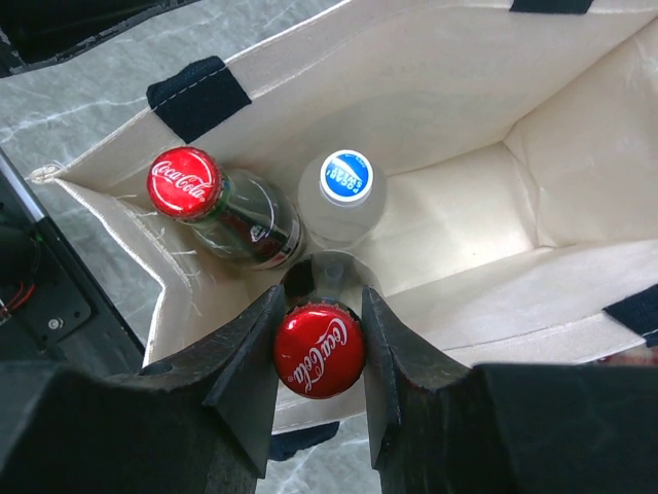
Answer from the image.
Q1. What's the z-distance of the spot at pixel <505, 186> from the camera, in centimeters? Roughly is fine. Don't use digits.
A1. forty-three centimetres

Q2. How far into the scene is the spot at pixel <99, 467>, counting from the camera, in centimeters? Roughly is fine. Don't use digits.
A2. three centimetres

Q3. Depth estimate for the spot at pixel <308, 222>, please. (in centimeters) Roughly is fine. Don't use digits.
A3. twenty-eight centimetres

Q4. distance camera the spot at pixel <630, 168>
(in centimeters) Roughly is fine. Don't use digits.
A4. twenty-seven centimetres

Q5. Estimate how far from the lens the spot at pixel <158, 228> is. (in centimeters) Roughly is fine. Don't use digits.
A5. twenty centimetres

Q6. does the spot at pixel <53, 240> exceed 90 centimetres in distance from the camera
Reply YES or NO.
A6. NO

Q7. Distance of the spot at pixel <471, 23> from the lens, in centimeters? Roughly is fine. Don't use digits.
A7. twenty-two centimetres

